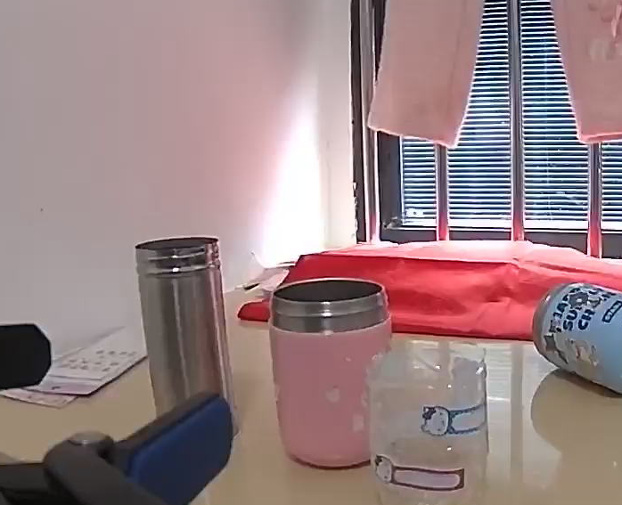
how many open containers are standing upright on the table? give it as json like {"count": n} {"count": 3}
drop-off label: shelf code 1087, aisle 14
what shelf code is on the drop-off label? the shelf code is 1087.
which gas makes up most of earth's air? nitrogen
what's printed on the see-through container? cartoon white cats and label-like bands
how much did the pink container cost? can't tell from the photo
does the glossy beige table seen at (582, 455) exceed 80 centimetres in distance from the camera Nope.
